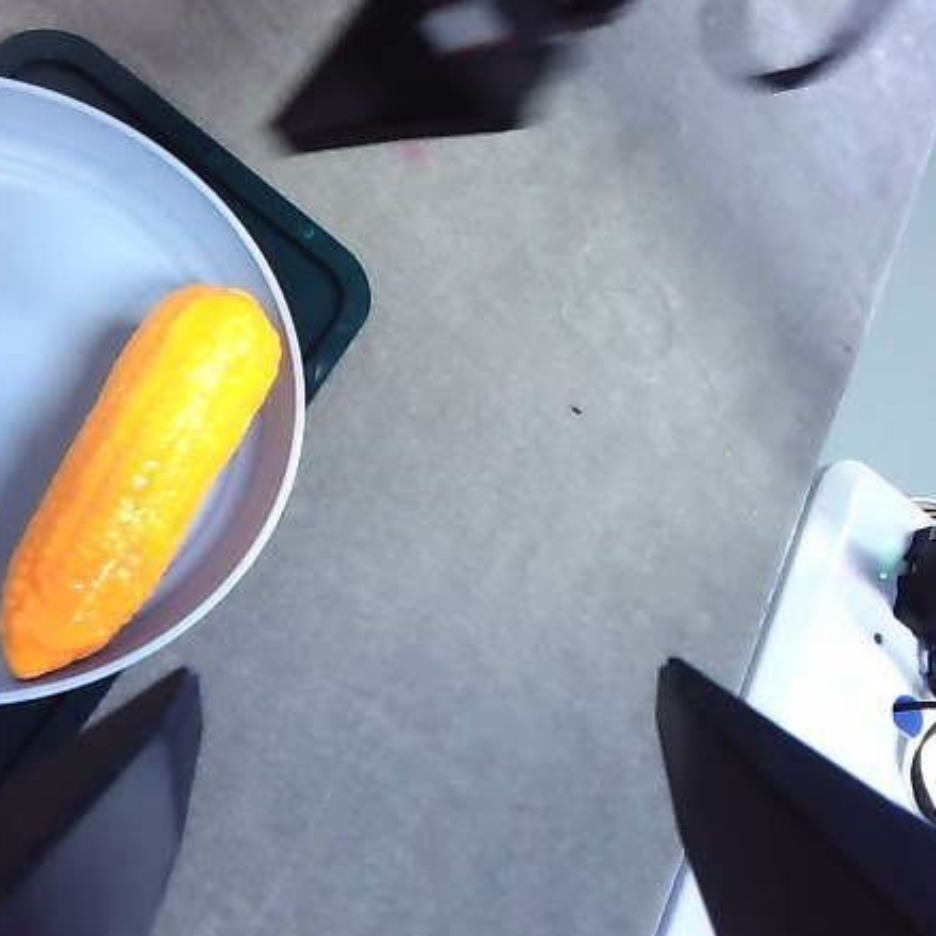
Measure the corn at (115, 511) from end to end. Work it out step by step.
Actual size ≈ 13.8 cm
Opposite edges: (21, 679), (241, 290)
Size in pixels = sqrt((241 - 21)^2 + (679 - 290)^2) = 447 px
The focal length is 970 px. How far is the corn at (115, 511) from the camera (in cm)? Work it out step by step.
Distance = focal length * actual size / size in pixels = 970 * 13.8 / 447 = 29.9 cm
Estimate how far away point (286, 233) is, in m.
0.384
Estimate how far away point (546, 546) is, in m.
0.405
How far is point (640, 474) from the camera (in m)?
0.438
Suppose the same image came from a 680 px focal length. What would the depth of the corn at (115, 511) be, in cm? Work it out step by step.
Distance = focal length * actual size / size in pixels = 680 * 13.8 / 447 = 21.0 cm
